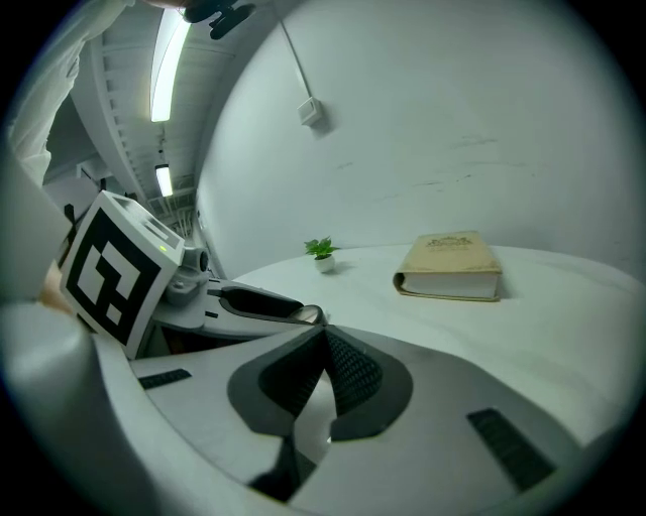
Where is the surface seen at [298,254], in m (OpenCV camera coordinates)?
(-0.166, 0.000, 0.914)

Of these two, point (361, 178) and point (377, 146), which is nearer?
point (377, 146)

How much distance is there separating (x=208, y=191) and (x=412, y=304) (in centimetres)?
288.8

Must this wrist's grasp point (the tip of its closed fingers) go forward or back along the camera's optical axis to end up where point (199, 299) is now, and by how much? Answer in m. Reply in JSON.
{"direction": "back", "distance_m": 0.020}

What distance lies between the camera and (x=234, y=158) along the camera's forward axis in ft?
3.474

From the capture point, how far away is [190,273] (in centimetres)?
9.3

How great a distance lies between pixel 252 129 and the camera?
786 millimetres

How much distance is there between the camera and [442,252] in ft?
0.810

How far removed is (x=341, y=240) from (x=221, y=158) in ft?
5.279

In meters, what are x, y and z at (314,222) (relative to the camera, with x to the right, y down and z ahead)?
(-0.055, -0.158, 0.732)

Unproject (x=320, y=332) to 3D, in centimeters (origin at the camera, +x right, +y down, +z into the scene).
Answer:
(-0.4, 5.3, 9.6)

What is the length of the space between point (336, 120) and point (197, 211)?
4.595 meters

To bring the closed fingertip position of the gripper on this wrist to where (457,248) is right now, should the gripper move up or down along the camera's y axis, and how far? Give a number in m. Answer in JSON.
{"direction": "up", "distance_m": 0.065}

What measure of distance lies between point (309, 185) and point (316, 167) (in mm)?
92

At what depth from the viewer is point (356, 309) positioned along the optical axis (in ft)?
0.821

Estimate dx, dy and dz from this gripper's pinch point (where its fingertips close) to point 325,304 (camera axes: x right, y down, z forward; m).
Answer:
(0.007, 0.047, 0.185)

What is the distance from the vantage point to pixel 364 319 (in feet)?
0.722

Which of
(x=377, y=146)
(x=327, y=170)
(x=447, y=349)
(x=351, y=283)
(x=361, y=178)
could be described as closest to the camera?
(x=447, y=349)

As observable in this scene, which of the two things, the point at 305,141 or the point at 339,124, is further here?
the point at 305,141

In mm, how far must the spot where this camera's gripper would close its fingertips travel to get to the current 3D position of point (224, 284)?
108

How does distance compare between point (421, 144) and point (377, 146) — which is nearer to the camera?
point (421, 144)

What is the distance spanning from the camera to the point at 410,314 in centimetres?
19.9

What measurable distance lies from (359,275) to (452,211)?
1.104ft

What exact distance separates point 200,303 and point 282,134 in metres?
0.883

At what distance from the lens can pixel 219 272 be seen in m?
3.604

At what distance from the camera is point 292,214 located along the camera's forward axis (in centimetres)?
81.9

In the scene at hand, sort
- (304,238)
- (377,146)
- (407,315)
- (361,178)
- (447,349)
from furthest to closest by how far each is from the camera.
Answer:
(304,238) > (361,178) > (377,146) > (407,315) > (447,349)
